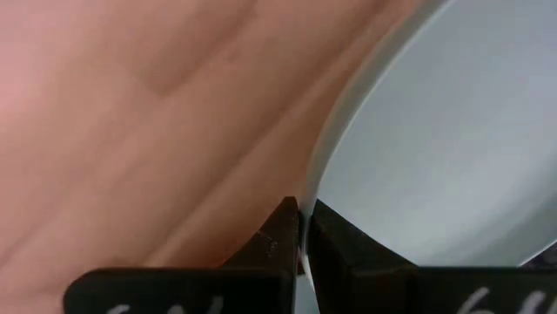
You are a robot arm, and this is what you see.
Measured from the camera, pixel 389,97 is 10.7 cm away.
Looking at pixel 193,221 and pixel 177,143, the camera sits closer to pixel 177,143.
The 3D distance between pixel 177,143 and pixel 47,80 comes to 6.7 cm.
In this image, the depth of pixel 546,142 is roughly 15.2 cm.
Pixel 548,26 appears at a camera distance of 11.2 cm.
